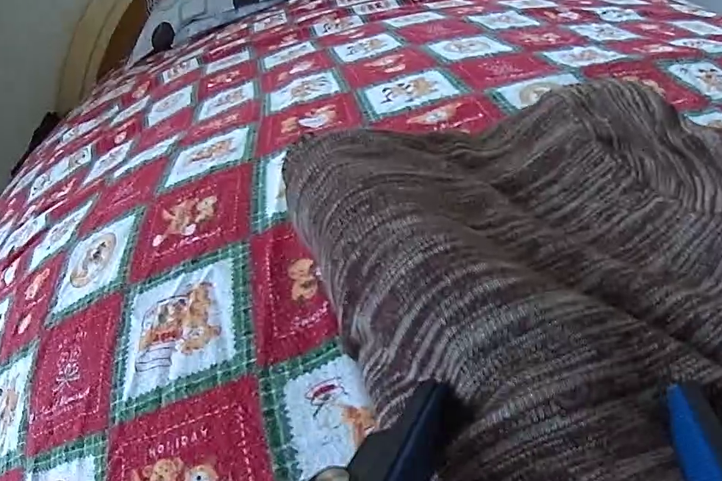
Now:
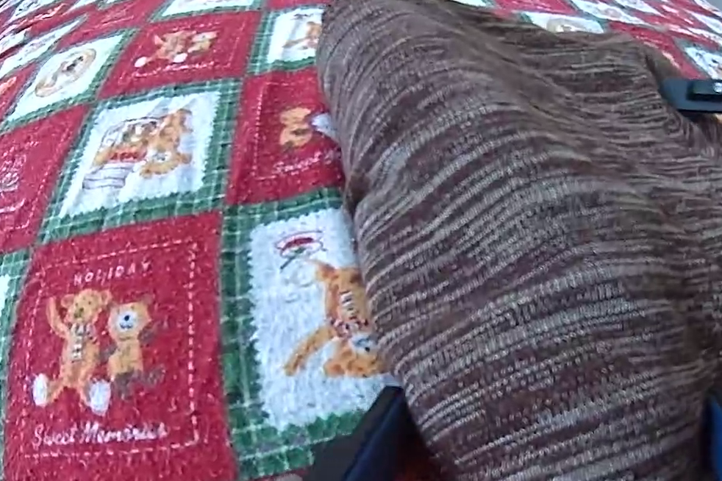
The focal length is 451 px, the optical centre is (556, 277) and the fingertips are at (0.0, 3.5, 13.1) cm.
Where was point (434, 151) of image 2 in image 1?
[386, 315]
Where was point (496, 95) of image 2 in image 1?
[421, 241]
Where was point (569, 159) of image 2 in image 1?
[495, 289]
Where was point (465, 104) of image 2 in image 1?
[396, 261]
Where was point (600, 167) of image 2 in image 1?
[542, 273]
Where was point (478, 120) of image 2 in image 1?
[409, 276]
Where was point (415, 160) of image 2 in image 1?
[375, 324]
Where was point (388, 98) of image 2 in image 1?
[340, 268]
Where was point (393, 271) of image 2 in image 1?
[389, 411]
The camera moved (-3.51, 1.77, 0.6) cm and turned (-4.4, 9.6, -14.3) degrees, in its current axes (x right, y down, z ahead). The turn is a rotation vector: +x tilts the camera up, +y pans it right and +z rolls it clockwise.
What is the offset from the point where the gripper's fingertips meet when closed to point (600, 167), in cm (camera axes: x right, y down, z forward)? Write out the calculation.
In image 1: (542, 273)
Lens distortion: small
Without the rotation = (542, 273) rotated by (4.4, -9.6, 14.3) degrees = (472, 225)
Parallax in x = 472 − 600 = -128 px
Pixels from centre = 472 − 556 = -84 px
Depth = (focal length × move right − pixels from centre × move ahead) / parallax = (451 × (-3.51) − (-84) × 0.6) / (-128) = (-1583.01 − (-50.4)) / (-128) = -1532.61 / (-128) = 12.0 cm
Right of the camera = (x − centre x) × depth / focal length = (600 − 556) × 12.0 / 451 = 1.2 cm
Down from the camera = (y − centre y) × depth / focal length = (167 − 277) × 12.0 / 451 = -2.9 cm
Offset = (right, down, depth) − fingertips = (1.2, -2.9, 12.0) − (0.0, 3.5, 13.1) = (1.2, -6.4, -1.1) cm
Is that point where the fingertips would close? no
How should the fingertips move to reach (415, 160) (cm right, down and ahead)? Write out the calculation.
In image 1: (375, 324)
Lens distortion: small
Without the rotation = (375, 324) rotated by (4.4, -9.6, 14.3) degrees = (279, 232)
Parallax in x = 279 − 415 = -136 px
Pixels from centre = 279 − 556 = -277 px
Depth = (focal length × move right − pixels from centre × move ahead) / parallax = (451 × (-3.51) − (-277) × 0.6) / (-136) = (-1583.01 − (-166.2)) / (-136) = -1416.81 / (-136) = 10.4 cm
Right of the camera ≈ -3.4 cm
Down from the camera ≈ -2.9 cm
Offset = (right, down, depth) − fingertips = (-3.4, -2.9, 10.4) − (0.0, 3.5, 13.1) = (-3.4, -6.4, -2.7) cm
Is that point where the fingertips would close? no
